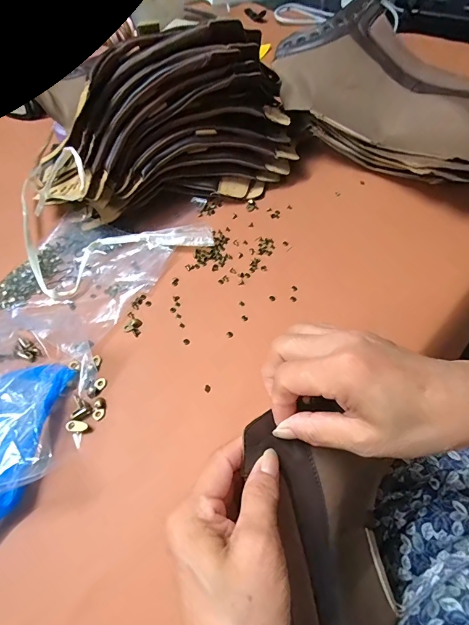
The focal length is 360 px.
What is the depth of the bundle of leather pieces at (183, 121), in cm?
38.3
